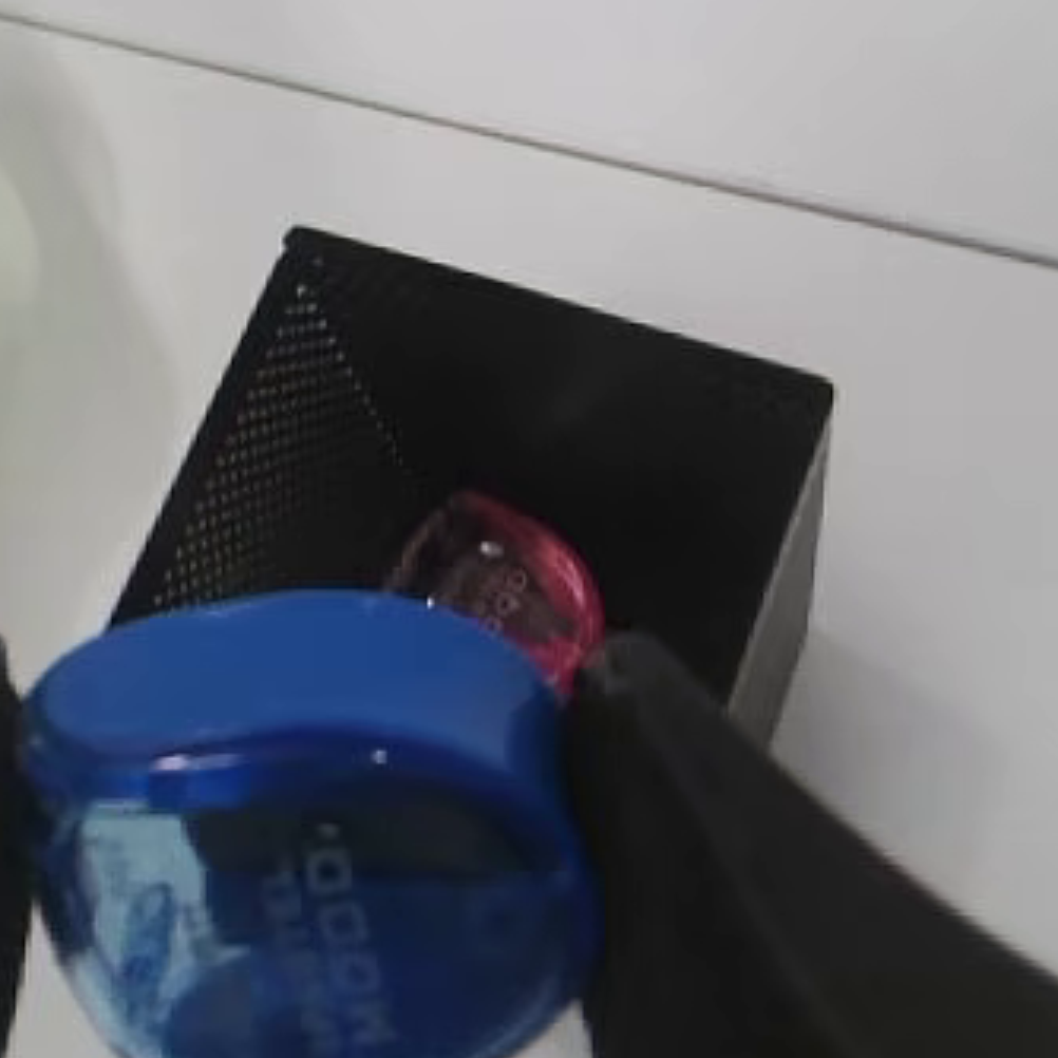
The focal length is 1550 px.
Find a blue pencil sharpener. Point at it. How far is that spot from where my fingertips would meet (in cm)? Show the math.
Where the fingertips would meet: pixel (292, 681), depth ~ 12.1 cm
Blue pencil sharpener: pixel (318, 898), depth ~ 10.6 cm
Forward = object depth - fingertip depth = 10.6 - 12.1 = -1.5 cm
Right of the fingertips ~ 0.2 cm
Down from the fingertips ~ 1.1 cm
Distance = sqrt(forward**2 + right**2 + down**2) = sqrt((-1.5)**2 + 0.2**2 + 1.1**2) = 1.9 cm
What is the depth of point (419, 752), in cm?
10.4
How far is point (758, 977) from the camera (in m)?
0.079
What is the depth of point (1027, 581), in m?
0.266
